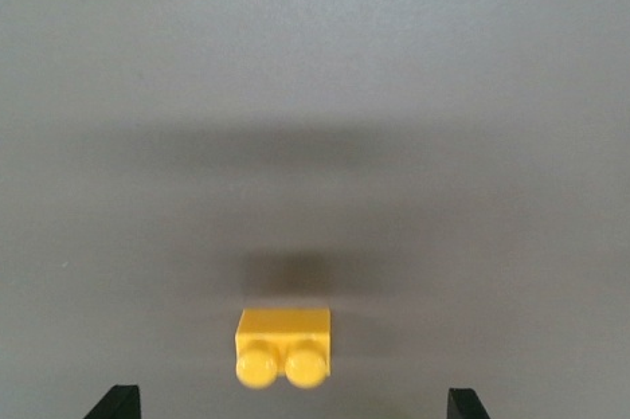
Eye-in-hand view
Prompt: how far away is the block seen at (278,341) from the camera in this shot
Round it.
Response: About 0.34 meters from the camera.

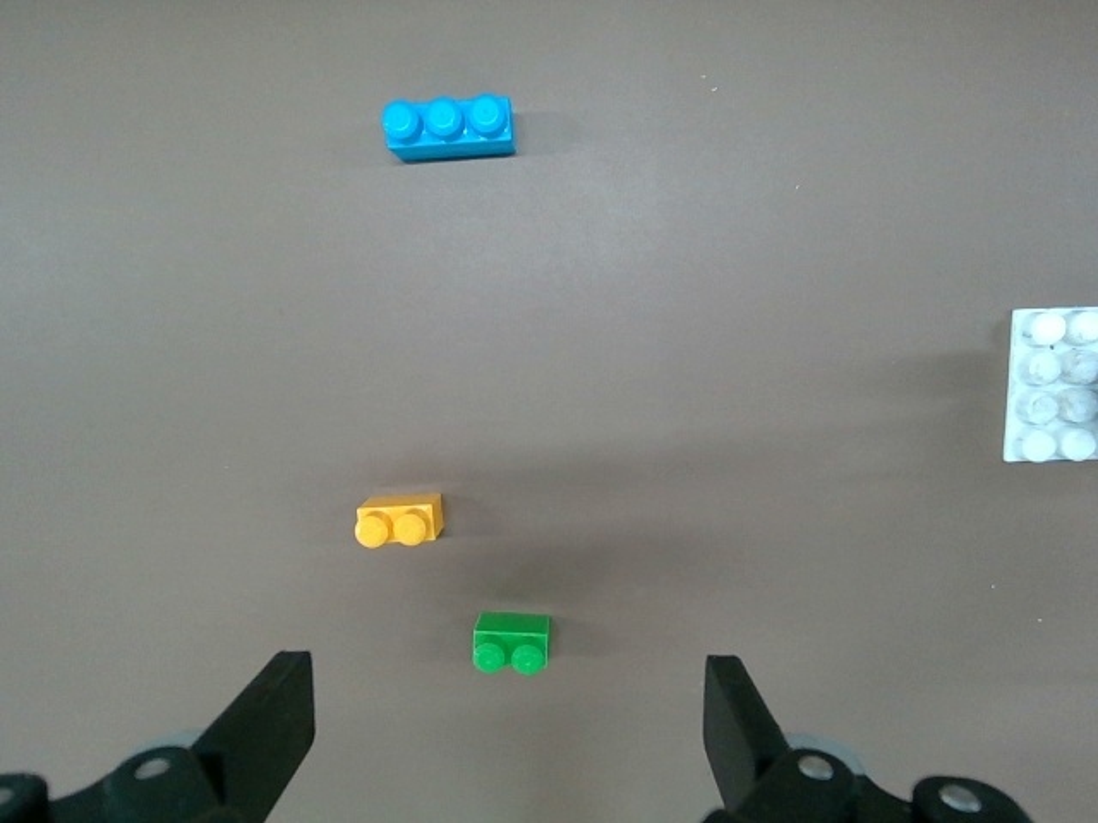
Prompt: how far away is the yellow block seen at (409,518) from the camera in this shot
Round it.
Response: About 0.53 meters from the camera.

